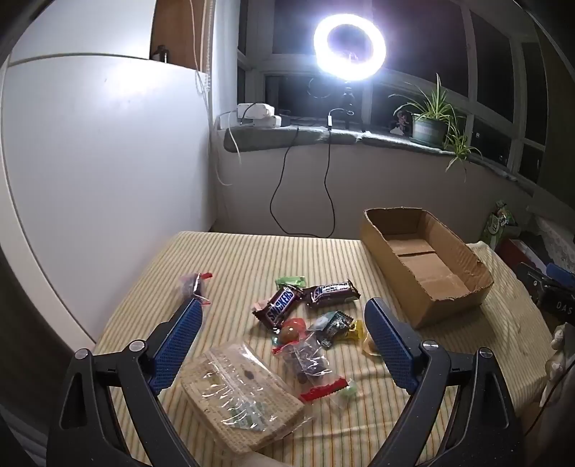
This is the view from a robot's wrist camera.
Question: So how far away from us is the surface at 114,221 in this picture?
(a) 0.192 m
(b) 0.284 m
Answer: (b) 0.284 m

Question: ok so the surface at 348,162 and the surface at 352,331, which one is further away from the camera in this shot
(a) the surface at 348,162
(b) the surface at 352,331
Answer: (a) the surface at 348,162

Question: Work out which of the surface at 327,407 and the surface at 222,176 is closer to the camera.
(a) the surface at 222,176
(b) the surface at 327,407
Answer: (b) the surface at 327,407

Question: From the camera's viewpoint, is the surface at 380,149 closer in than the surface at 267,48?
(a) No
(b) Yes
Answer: (b) Yes

